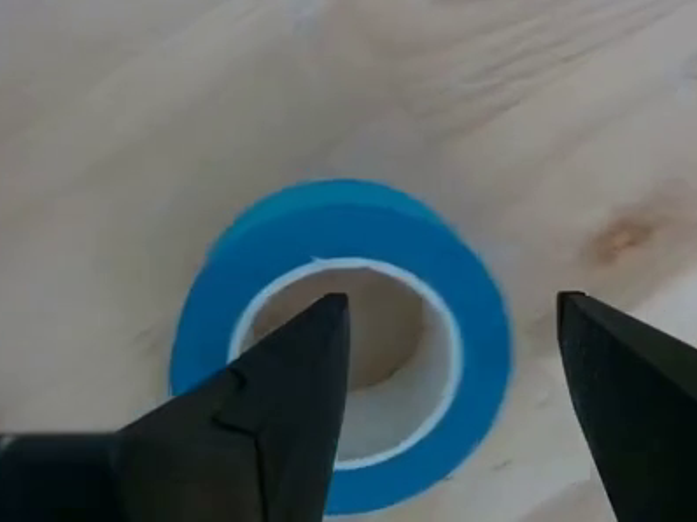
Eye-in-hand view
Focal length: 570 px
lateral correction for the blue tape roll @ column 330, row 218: Left.
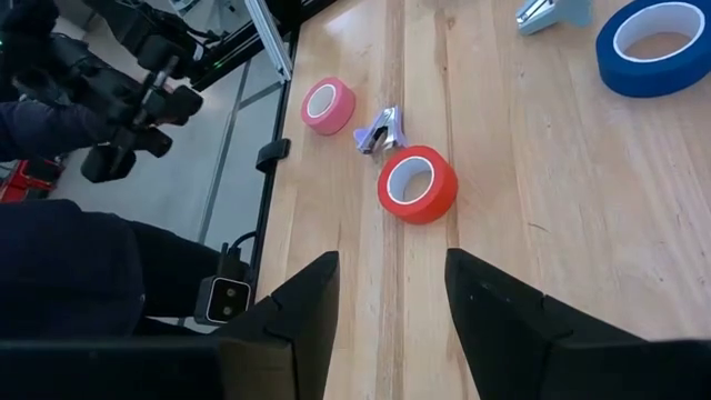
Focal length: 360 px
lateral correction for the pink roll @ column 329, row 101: Left.
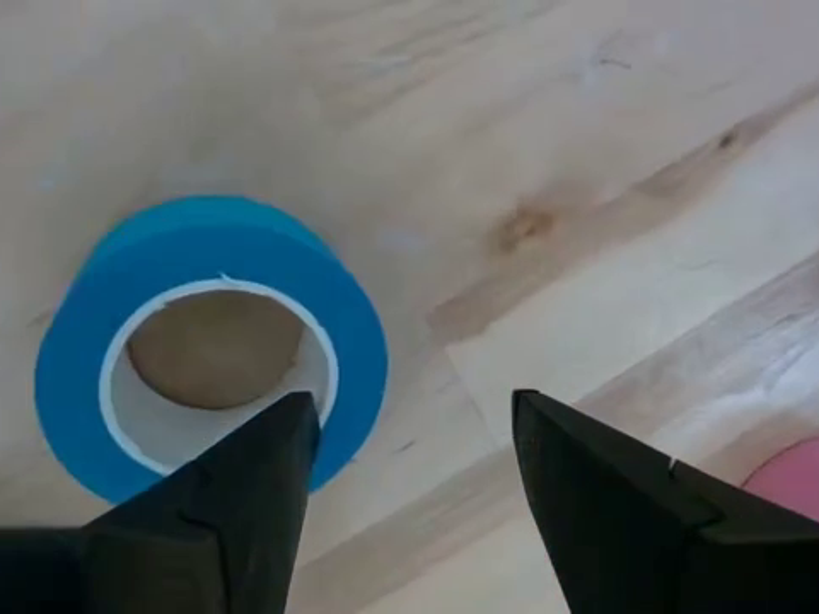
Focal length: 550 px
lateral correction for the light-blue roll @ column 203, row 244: Left.
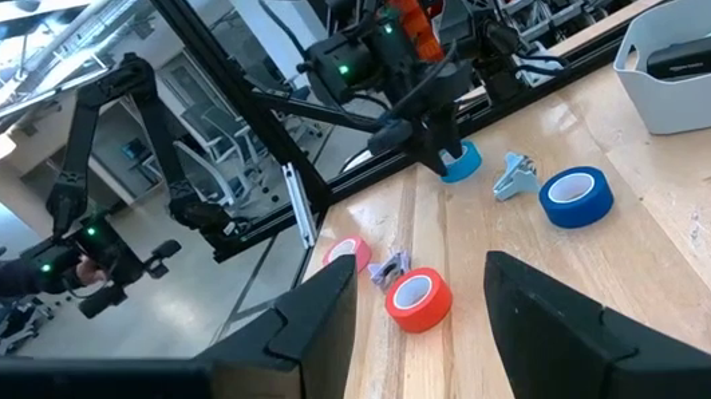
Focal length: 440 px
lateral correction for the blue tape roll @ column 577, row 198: Right.
